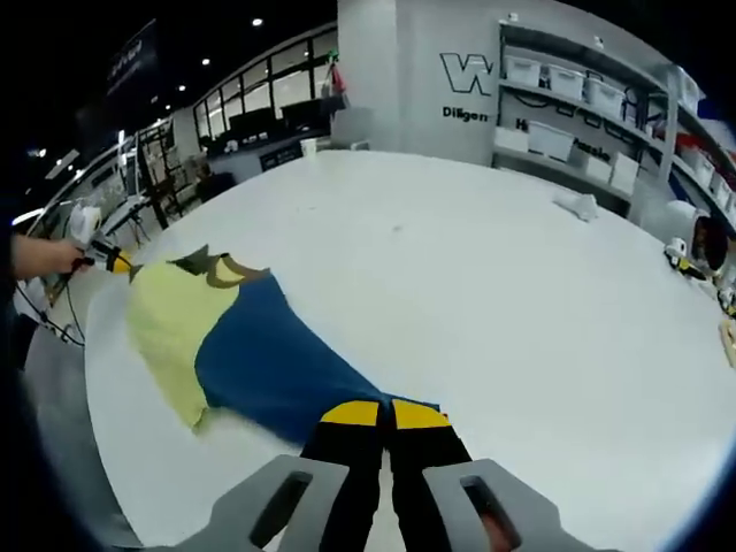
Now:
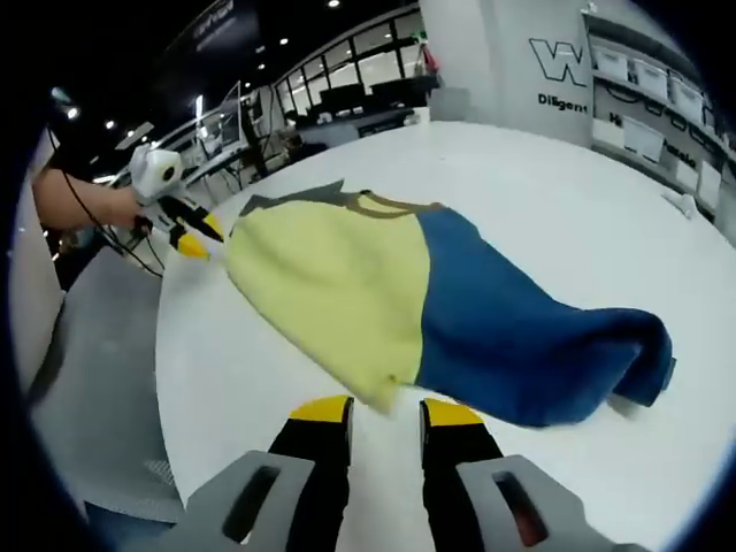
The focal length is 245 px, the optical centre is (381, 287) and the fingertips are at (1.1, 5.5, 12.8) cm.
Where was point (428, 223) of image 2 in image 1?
[242, 295]
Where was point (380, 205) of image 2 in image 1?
[229, 271]
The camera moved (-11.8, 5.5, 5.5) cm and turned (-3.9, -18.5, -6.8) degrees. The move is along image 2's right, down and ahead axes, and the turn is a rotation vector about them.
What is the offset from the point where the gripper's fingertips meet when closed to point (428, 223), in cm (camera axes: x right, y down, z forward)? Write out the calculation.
Same point in image 1: (242, 295)
Lens distortion: too large to triangulate
Estimated depth ~ 24.9 cm
Right of the camera ~ 5.0 cm
Down from the camera ~ -6.8 cm
From the fingertips = (right, down, depth) - fingertips = (5.0, -6.8, 24.9) - (1.1, 5.5, 12.8) = (3.9, -12.3, 12.1) cm
Between the fingers? no
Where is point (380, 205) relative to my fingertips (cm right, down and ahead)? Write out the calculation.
Same point in image 1: (229, 271)
Lens distortion: too large to triangulate
Estimated depth ~ 31.7 cm
Right of the camera ~ -0.2 cm
Down from the camera ~ -11.2 cm
From the fingertips = (right, down, depth) - fingertips = (-0.2, -11.2, 31.7) - (1.1, 5.5, 12.8) = (-1.3, -16.7, 18.9) cm
Between the fingers? no
